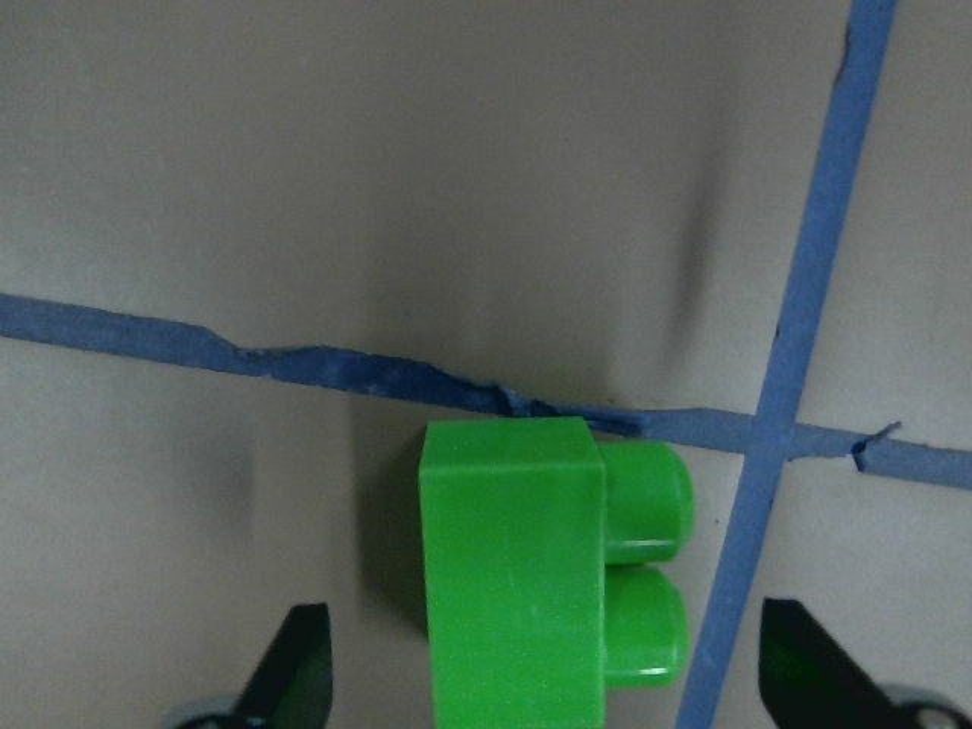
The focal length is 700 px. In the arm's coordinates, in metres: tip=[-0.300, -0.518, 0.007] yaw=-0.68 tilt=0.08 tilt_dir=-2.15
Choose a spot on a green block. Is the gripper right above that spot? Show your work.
Green block: at (541, 517)
Where the gripper would land: (542, 623)
Gap right in the picture ≈ -0.002 m
Gap up in the picture ≈ 0.032 m
Picture right, in the arm's axes = (cos(yaw), sin(yaw)) = (cos(-0.68), sin(-0.68)) = (0.778, -0.629)
Picture up, in the arm's axes = (-sin(yaw), cos(yaw)) = (0.629, 0.778)
Move = gap right × picture right + gap up × picture up = -0.002 × (0.778, -0.629) + 0.032 × (0.629, 0.778) = (0.019, 0.026) m
New position = tip + move = (-0.300, -0.518) + (0.019, 0.026) = (-0.281, -0.492) m
Length of the move = √(0.019² + 0.026²) = 0.032 m
Lined up (within 0.02 m)? 0.032 ≥ 0.02, so no
